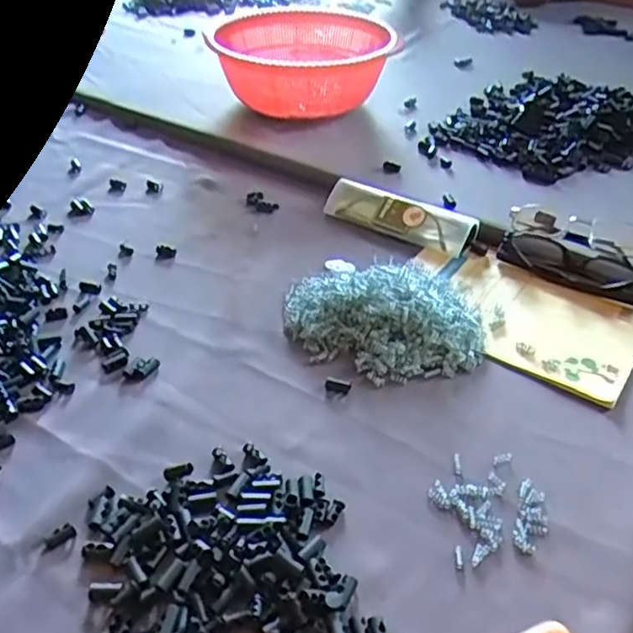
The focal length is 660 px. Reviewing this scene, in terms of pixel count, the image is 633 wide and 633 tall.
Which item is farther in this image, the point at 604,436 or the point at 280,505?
the point at 604,436

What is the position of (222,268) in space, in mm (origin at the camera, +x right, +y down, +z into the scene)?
(-89, -46, 626)

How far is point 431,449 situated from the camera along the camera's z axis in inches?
18.01

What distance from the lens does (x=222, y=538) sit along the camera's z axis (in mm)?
391

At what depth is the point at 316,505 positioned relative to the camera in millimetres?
414

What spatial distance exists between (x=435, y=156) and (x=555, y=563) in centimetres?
50.5

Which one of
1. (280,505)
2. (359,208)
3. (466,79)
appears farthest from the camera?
(466,79)

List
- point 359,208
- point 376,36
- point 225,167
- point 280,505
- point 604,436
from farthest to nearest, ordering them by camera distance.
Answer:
point 376,36, point 225,167, point 359,208, point 604,436, point 280,505

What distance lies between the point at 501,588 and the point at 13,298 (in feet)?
1.45

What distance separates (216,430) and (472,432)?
0.592ft

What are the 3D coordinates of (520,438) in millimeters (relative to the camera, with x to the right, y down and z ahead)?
(142, 85, 463)

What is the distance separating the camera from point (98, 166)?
2.576 feet

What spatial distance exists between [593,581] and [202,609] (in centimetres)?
22.2

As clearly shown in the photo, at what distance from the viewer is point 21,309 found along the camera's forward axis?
0.56m

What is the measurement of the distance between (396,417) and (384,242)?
9.08 inches

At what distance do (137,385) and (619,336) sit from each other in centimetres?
39.0

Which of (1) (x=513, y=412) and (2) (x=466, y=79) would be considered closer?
(1) (x=513, y=412)

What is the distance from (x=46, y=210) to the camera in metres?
0.70

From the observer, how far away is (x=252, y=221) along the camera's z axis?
68.9 cm

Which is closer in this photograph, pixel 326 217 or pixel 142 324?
pixel 142 324

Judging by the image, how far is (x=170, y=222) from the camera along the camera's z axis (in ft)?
2.21

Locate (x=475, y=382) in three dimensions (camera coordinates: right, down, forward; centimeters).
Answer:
(12.2, 5.1, 51.0)

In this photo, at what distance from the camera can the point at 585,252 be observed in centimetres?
61.1
